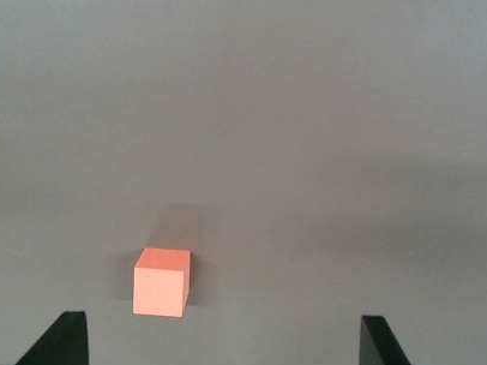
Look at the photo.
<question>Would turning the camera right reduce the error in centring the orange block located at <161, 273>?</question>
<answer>no</answer>
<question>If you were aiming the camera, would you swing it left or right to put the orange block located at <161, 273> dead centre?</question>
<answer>left</answer>
